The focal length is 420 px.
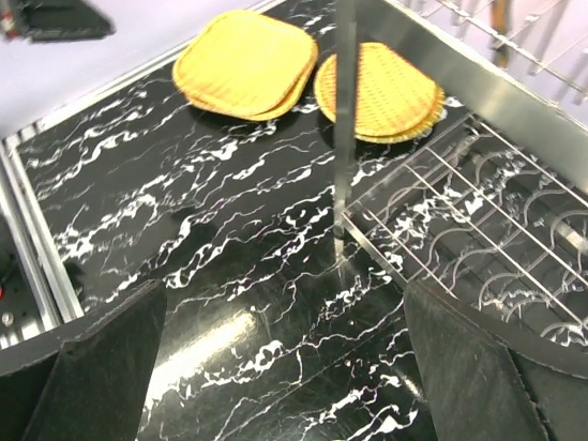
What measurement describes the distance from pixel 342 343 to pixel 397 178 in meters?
0.248

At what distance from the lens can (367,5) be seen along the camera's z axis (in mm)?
242

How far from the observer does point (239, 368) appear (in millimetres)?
504

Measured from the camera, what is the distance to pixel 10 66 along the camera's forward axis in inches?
27.58

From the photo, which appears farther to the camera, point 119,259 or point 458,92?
point 119,259

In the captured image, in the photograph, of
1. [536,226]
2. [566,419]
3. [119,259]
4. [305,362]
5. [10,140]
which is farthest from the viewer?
[10,140]

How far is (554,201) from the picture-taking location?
0.561m

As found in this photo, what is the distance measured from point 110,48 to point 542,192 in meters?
0.757

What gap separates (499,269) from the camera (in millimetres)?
528

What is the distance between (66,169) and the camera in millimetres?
671

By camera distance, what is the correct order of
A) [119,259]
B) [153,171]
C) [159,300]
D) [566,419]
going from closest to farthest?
[566,419], [159,300], [119,259], [153,171]

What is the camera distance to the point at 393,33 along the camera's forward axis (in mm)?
238

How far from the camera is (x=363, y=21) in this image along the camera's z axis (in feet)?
0.833

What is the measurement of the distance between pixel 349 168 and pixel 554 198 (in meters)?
0.320

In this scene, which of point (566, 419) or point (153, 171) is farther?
point (153, 171)

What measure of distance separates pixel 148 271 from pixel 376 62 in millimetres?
470

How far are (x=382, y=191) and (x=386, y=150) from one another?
0.070m

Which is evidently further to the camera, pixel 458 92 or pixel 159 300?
pixel 458 92

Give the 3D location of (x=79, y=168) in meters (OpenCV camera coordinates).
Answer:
(-0.345, -0.083, 0.670)

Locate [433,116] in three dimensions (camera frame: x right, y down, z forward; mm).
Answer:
(202, -151, 614)

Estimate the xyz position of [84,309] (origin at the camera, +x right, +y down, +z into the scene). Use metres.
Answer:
(-0.285, 0.122, 0.559)

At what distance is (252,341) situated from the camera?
518 mm
